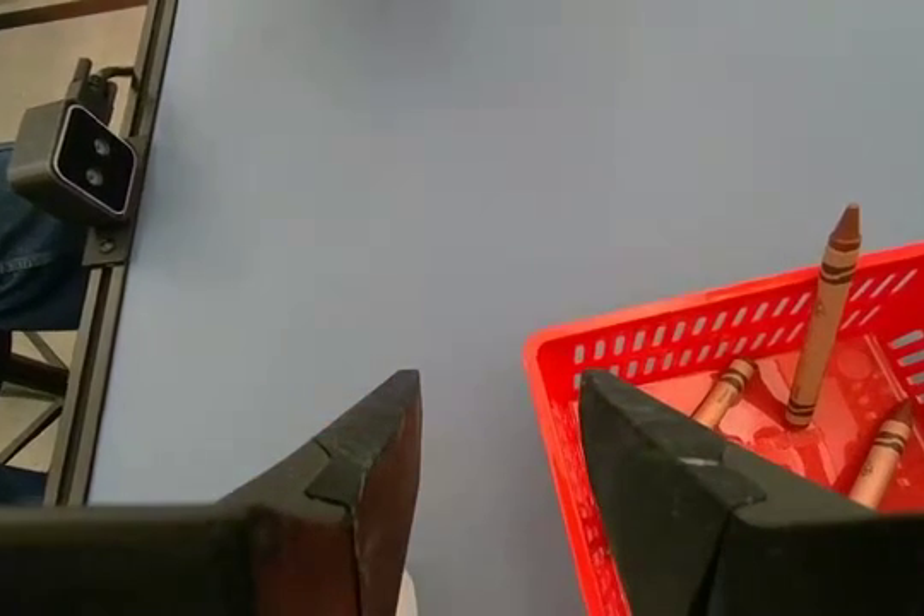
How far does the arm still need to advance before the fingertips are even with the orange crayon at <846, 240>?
59 millimetres

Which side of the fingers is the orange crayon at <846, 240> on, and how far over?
right by 104 millimetres

